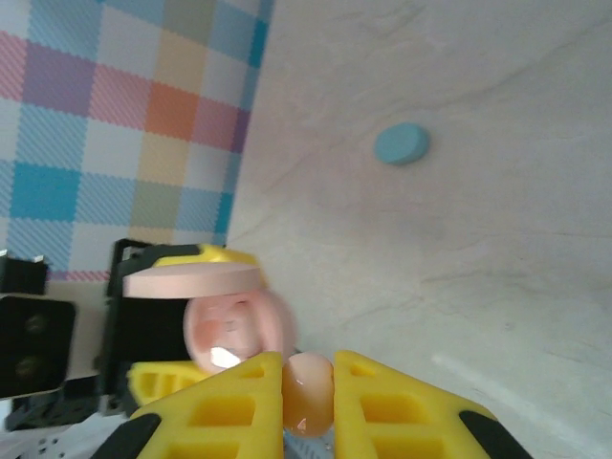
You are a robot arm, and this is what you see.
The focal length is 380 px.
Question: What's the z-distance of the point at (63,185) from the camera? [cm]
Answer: 60.3

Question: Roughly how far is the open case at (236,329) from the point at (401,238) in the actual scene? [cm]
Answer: 31.3

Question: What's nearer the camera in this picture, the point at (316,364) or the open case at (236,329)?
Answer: point at (316,364)

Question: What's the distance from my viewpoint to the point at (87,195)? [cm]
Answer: 62.9

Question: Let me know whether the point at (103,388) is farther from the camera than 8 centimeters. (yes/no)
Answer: yes

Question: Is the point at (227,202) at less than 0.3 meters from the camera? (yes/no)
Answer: no

